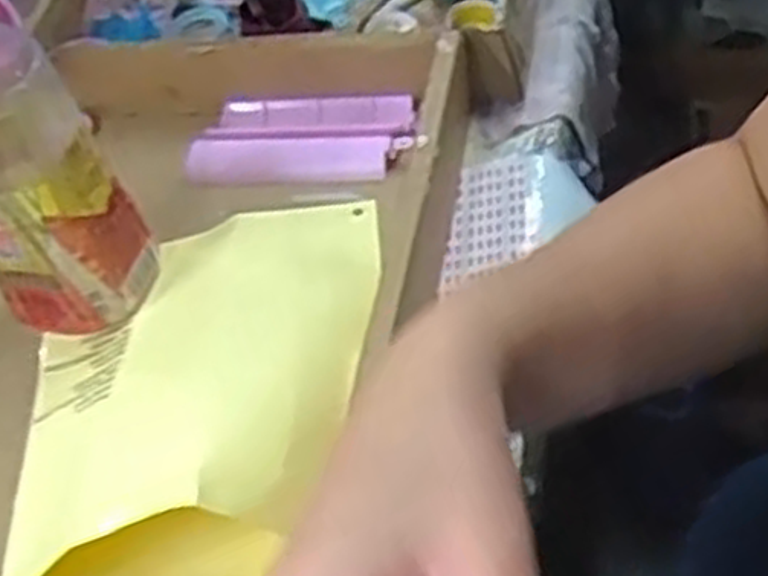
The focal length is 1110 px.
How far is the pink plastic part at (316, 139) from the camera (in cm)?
61.8
